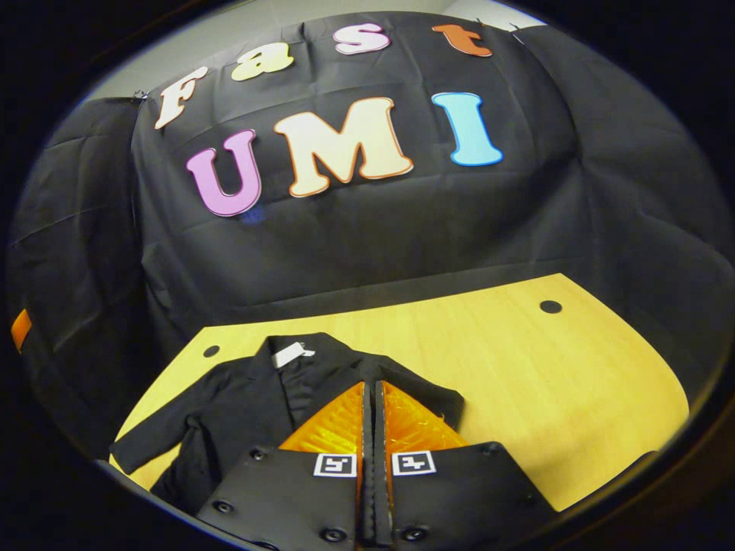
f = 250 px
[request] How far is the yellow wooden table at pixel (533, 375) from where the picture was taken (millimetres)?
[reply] The depth is 290 millimetres.
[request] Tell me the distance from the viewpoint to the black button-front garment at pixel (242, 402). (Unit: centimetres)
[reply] The black button-front garment at pixel (242, 402) sits about 33.5 centimetres away.
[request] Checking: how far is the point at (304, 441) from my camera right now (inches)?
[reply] 3.0 inches or so.
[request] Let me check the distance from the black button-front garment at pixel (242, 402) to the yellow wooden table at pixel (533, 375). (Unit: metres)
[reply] approx 0.473 metres
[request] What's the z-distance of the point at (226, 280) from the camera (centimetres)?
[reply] 77.3 centimetres, roughly.
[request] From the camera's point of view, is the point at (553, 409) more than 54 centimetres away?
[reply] Nope
